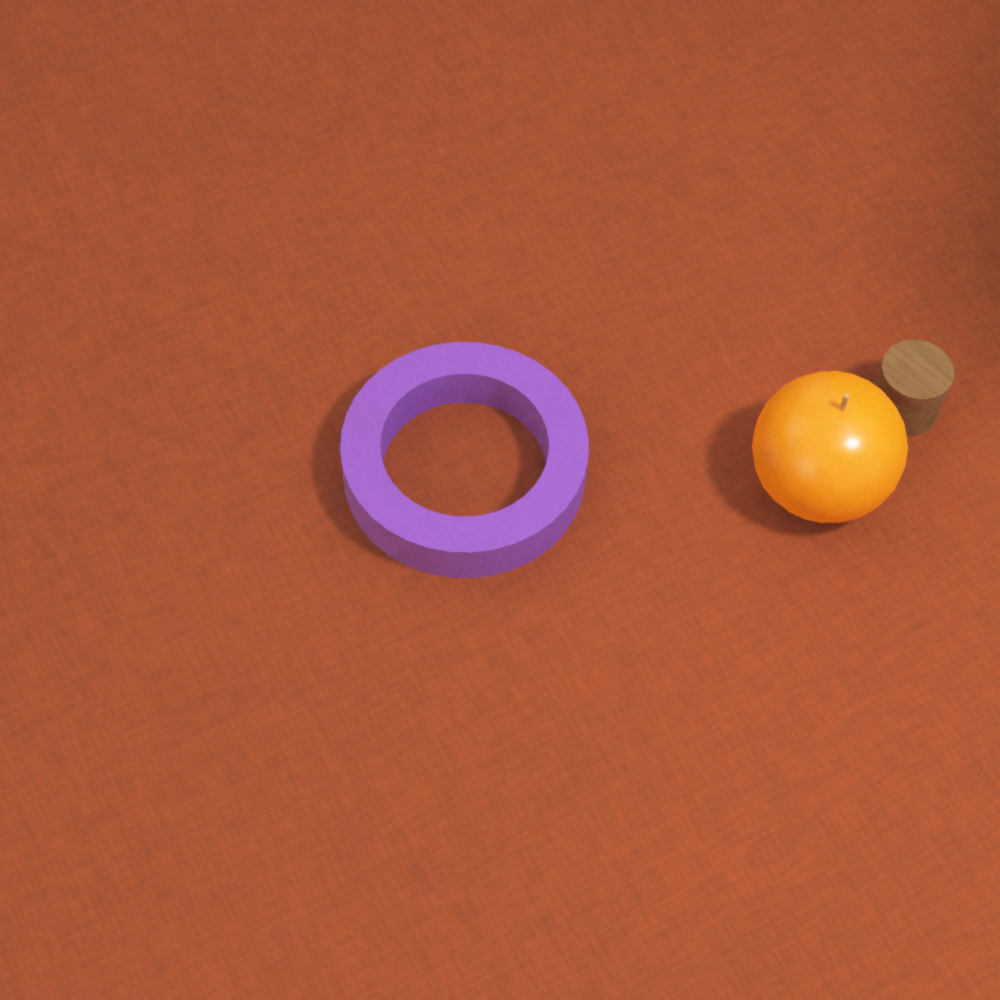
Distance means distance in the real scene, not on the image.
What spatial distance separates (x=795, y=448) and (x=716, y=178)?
8.05 inches

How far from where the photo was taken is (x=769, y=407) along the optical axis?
794 millimetres

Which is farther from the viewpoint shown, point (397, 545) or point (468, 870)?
point (397, 545)

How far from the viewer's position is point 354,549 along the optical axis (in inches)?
31.76

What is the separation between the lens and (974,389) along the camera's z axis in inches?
33.75

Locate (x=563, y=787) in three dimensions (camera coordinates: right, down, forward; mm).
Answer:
(27, 120, 751)

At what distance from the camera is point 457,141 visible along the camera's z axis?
36.59 inches

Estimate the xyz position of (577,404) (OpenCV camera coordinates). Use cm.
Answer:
(3.5, -4.4, 82.0)

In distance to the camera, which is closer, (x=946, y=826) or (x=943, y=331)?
(x=946, y=826)

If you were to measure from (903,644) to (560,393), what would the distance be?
0.190 meters

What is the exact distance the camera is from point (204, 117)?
93.4cm

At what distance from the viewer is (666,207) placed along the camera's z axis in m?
0.910

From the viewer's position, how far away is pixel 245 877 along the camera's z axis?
0.729 metres

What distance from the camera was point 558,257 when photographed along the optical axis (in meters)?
0.892

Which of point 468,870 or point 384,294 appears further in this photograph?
point 384,294

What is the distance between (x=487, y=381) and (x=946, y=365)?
0.211 meters

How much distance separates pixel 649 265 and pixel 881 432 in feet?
0.562
